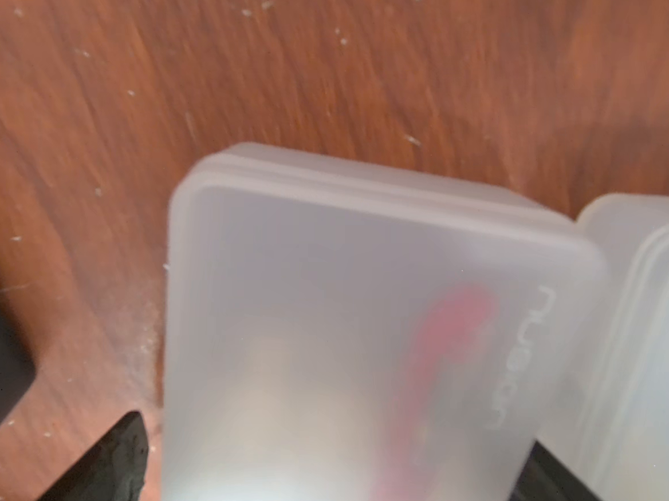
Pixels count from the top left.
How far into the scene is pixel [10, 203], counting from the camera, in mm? About 80 millimeters
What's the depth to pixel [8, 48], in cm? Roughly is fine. About 7 centimeters
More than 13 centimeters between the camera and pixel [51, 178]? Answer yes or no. No
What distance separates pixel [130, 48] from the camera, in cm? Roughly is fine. About 7 centimeters
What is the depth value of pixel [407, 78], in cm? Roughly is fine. About 7 centimeters
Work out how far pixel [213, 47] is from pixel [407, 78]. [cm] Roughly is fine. About 4 centimeters
